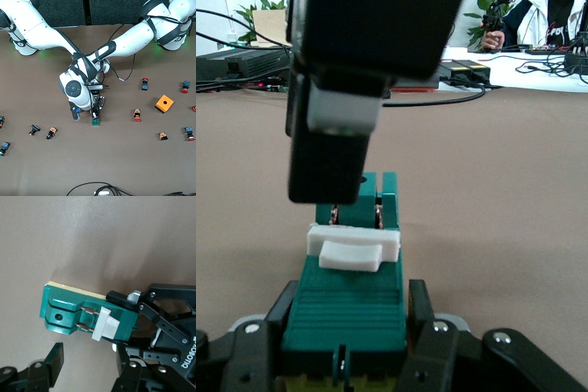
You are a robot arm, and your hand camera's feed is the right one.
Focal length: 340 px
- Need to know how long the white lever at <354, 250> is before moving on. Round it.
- Approximately 0.04 m.
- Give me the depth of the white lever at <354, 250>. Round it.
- Approximately 0.14 m.
